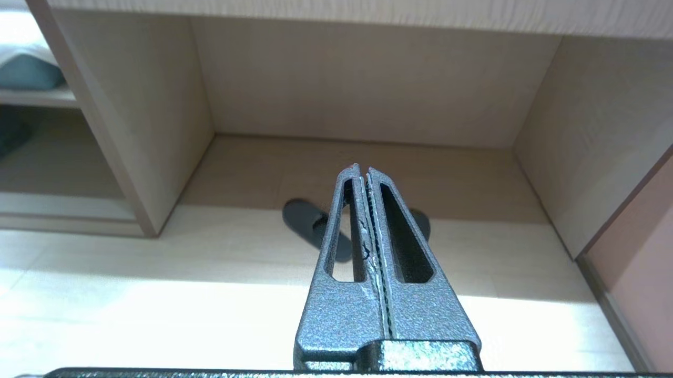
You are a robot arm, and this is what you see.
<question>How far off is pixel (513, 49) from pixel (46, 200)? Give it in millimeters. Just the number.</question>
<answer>1466</answer>
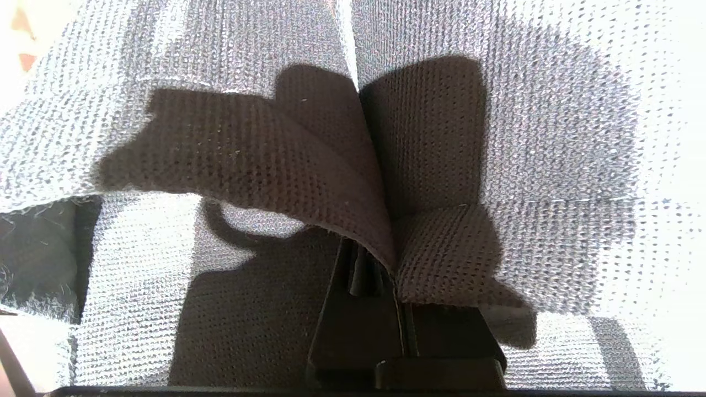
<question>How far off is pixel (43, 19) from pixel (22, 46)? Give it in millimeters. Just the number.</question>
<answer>46</answer>
